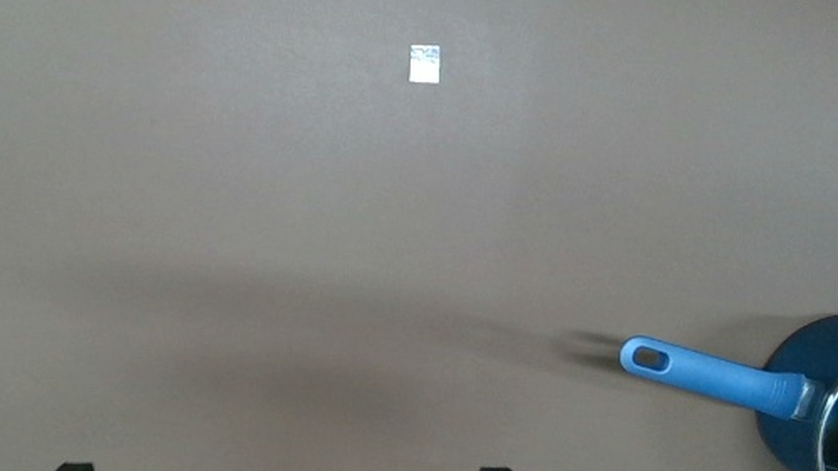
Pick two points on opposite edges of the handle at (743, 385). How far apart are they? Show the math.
True size ≈ 16.1 cm
Edges: (618, 355), (814, 402)
Size in pixels = √((814 - 618)² + (402 - 355)²) = 202 px
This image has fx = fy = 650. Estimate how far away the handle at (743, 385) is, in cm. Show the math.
Distance from the camera = focal length × true size / size in pixels = 650 × 16.1 / 202 = 51.8 cm
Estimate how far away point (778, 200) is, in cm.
55.4
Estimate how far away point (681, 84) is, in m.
0.542
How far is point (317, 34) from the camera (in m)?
0.540
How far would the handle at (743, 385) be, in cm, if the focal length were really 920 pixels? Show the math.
Distance from the camera = focal length × true size / size in pixels = 920 × 16.1 / 202 = 73.3 cm
